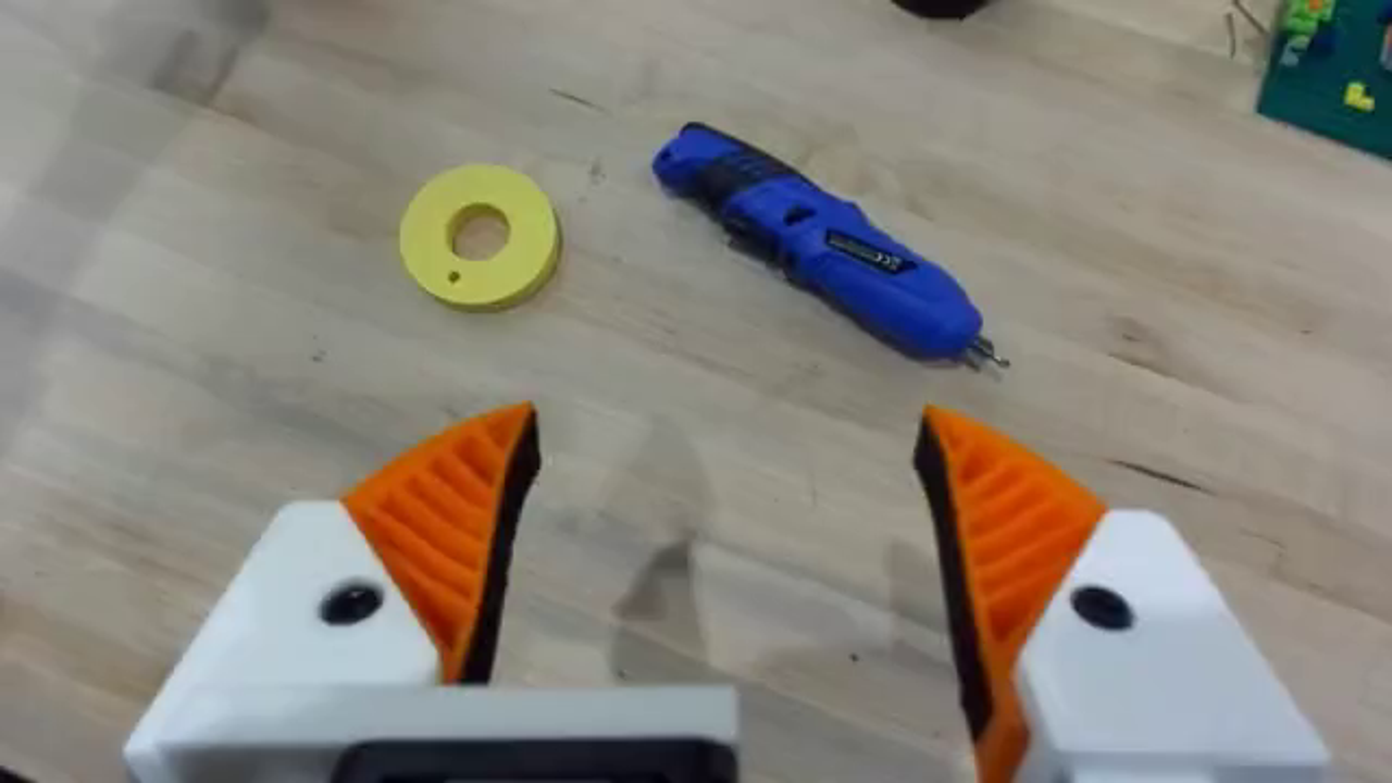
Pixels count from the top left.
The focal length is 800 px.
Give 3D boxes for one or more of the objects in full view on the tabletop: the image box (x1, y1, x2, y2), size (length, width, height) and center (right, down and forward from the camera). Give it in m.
- blue electric screwdriver: [652, 122, 1009, 368], [0.215, 0.048, 0.045], [0.073, -0.074, 0.439] m

